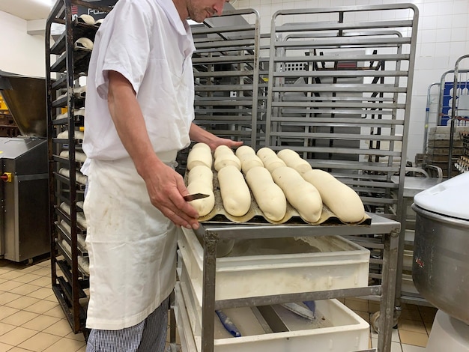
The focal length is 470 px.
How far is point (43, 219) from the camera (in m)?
3.639
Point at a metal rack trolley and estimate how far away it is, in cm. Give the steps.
Position in the image: (346, 100)
Opposite edges: (328, 8), (398, 305)
Span in pixels = sqrt((398 - 328)**2 + (305 - 8)**2) = 305 px
Real span ~ 170.5 cm
Distance = focal length * real span / span in pixels = 470 * 170.5 / 305 = 262.7 cm
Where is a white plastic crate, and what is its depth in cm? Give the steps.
Position in the image: (278, 266)
Opposite edges: (186, 266), (368, 265)
Span in pixels = sqrt((368 - 186)**2 + (266 - 265)**2) = 182 px
Real span ~ 52.0 cm
Distance = focal length * real span / span in pixels = 470 * 52.0 / 182 = 134.3 cm
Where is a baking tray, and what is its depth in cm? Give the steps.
Position in the image: (259, 214)
Opposite edges: (186, 184), (370, 223)
Span in pixels = sqrt((370 - 186)**2 + (223 - 184)**2) = 188 px
Real span ~ 52.1 cm
Distance = focal length * real span / span in pixels = 470 * 52.1 / 188 = 130.2 cm
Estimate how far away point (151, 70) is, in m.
1.446
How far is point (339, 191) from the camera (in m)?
1.330
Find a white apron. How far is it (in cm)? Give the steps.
Position in the image: (126, 247)
Opposite edges: (120, 160), (130, 325)
Span in pixels = sqrt((130 - 120)**2 + (325 - 160)**2) = 165 px
Real span ~ 52.8 cm
Distance = focal length * real span / span in pixels = 470 * 52.8 / 165 = 150.4 cm
